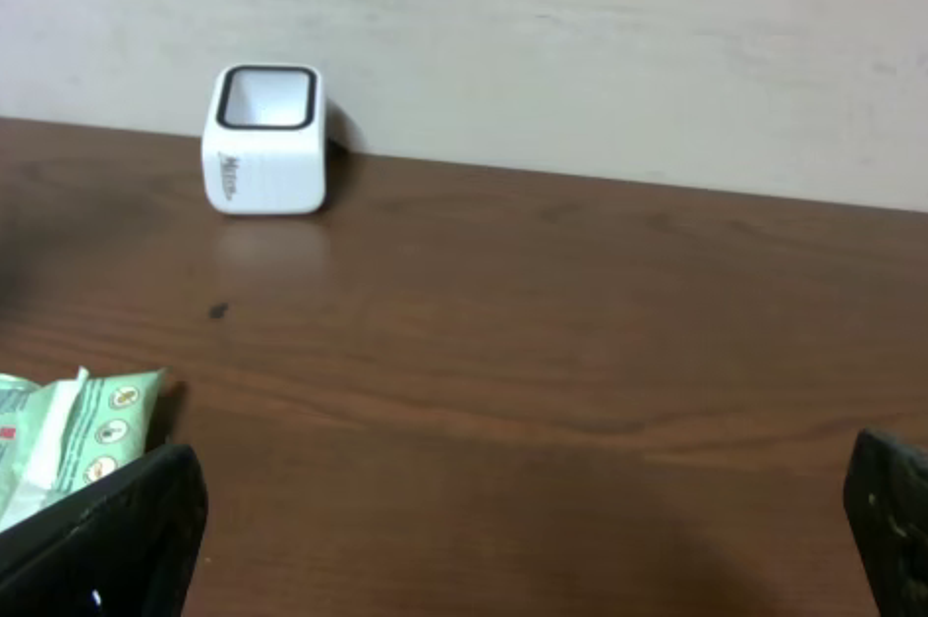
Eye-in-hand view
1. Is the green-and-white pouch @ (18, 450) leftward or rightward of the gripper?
left
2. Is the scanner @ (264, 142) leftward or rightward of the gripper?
left
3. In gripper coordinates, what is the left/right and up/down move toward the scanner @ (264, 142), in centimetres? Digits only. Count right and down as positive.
[-18.6, 4.4]
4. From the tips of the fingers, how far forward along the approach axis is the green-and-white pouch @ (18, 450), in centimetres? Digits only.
13.0
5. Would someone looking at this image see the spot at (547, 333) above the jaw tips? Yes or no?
Yes
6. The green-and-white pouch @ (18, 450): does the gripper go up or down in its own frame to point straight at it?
down
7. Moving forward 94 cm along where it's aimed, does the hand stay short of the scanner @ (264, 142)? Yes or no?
No
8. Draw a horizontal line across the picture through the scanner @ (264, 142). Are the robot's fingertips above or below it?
Below
